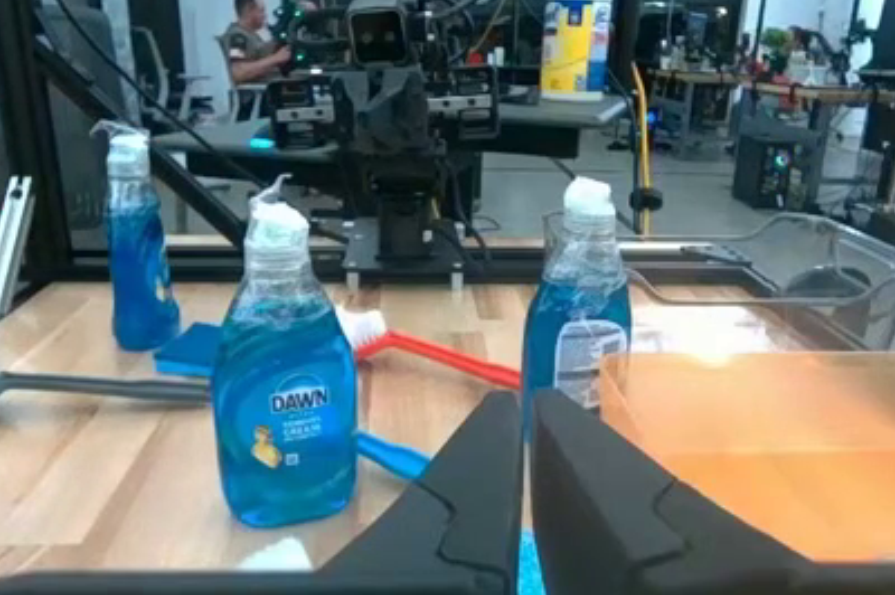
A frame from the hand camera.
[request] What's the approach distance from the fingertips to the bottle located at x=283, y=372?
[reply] approximately 21.9 cm
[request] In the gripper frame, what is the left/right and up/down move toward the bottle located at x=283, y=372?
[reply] 9.5 cm left, 10.1 cm down
